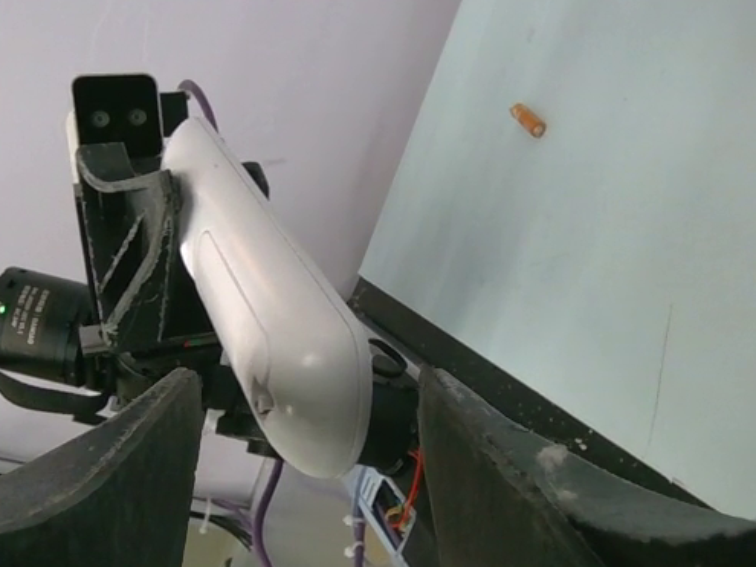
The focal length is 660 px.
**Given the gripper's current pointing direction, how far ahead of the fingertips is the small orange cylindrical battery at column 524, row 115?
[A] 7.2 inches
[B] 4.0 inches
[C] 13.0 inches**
C

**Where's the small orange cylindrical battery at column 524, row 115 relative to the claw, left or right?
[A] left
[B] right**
B

